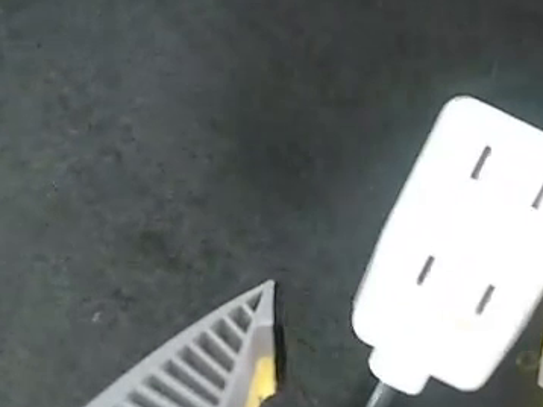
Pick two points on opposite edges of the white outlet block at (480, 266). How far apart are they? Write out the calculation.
Real span ≈ 3.2 cm
Endpoints: (386, 219), (542, 297)
Span in pixels = √((542 − 386)² + (297 − 219)²) = 174 px
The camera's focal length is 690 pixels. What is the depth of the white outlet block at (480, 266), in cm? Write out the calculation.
Distance = focal length × real span / span in pixels = 690 × 3.2 / 174 = 12.7 cm
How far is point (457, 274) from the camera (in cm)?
12.9
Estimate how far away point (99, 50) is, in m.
0.141
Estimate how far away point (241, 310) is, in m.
0.118
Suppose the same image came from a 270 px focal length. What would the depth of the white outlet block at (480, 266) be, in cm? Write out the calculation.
Distance = focal length × real span / span in pixels = 270 × 3.2 / 174 = 5.0 cm
